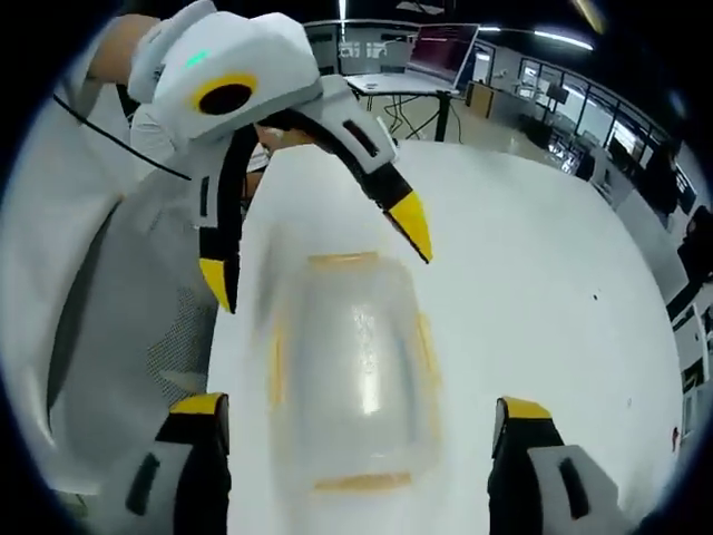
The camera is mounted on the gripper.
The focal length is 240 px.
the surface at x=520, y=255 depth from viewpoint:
0.299 m
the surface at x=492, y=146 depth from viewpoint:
2.175 m
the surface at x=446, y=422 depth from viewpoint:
0.185 m
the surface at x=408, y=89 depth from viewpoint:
0.429 m
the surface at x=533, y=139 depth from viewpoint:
2.669 m
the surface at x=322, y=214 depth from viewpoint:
0.344 m
